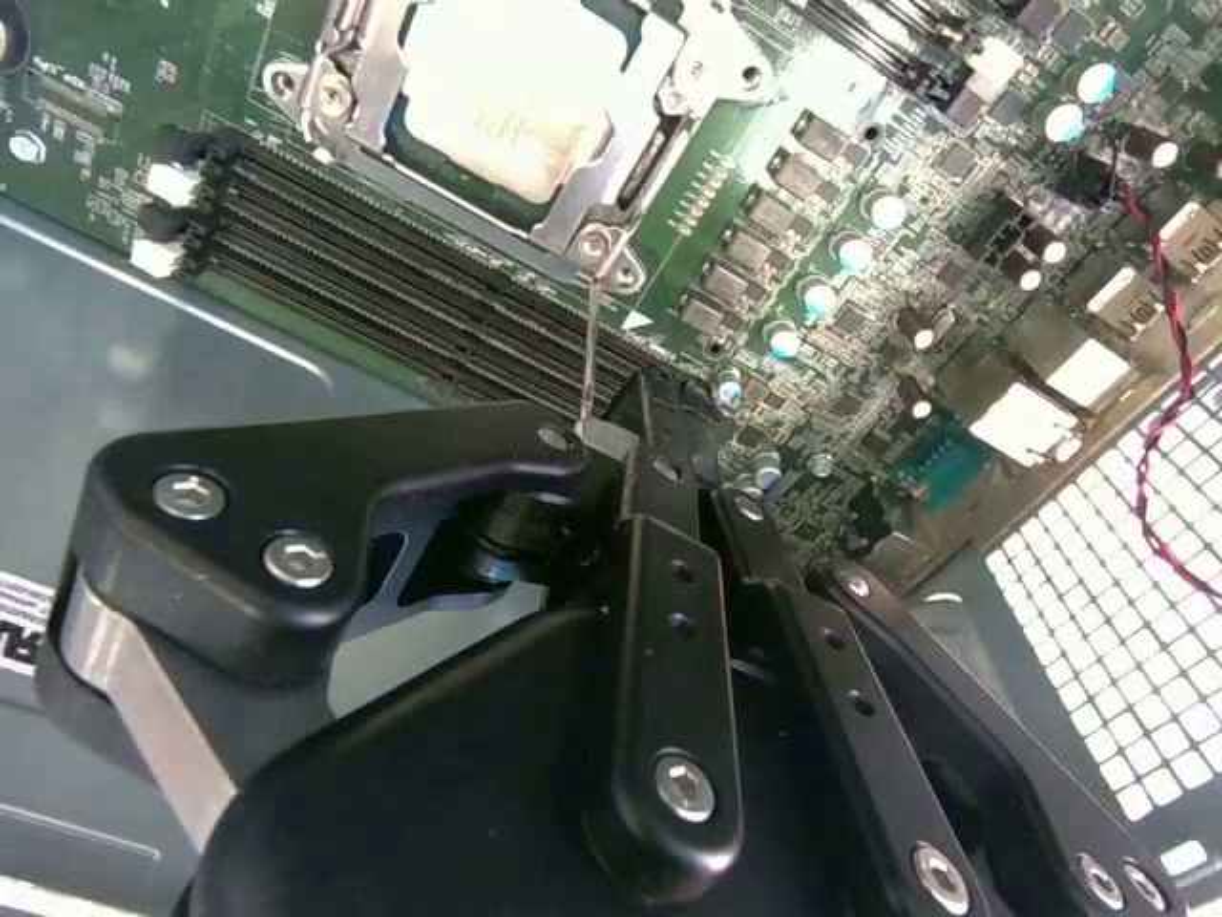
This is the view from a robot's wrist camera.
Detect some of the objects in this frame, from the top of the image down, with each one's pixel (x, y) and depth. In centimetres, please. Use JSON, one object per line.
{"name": "small cylindrical capacitor", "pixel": [1142, 144], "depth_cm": 17.2}
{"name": "small cylindrical capacitor", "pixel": [1203, 159], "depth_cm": 17.4}
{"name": "black memory slot", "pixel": [273, 172], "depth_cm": 18.6}
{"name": "green motherboard", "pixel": [911, 207], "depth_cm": 18.8}
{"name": "small cylindrical capacitor", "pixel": [884, 211], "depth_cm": 18.1}
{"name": "small cylindrical capacitor", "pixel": [1039, 239], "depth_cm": 18.3}
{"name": "small cylindrical capacitor", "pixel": [852, 253], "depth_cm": 18.7}
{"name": "small cylindrical capacitor", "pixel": [1020, 268], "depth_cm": 18.6}
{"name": "small cylindrical capacitor", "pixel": [818, 297], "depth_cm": 19.3}
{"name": "small cylindrical capacitor", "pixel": [911, 325], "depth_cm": 19.8}
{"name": "small cylindrical capacitor", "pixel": [781, 337], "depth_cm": 20.0}
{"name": "small cylindrical capacitor", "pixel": [728, 388], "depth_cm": 21.1}
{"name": "small cylindrical capacitor", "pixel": [913, 396], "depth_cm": 20.8}
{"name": "small cylindrical capacitor", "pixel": [768, 470], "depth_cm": 22.5}

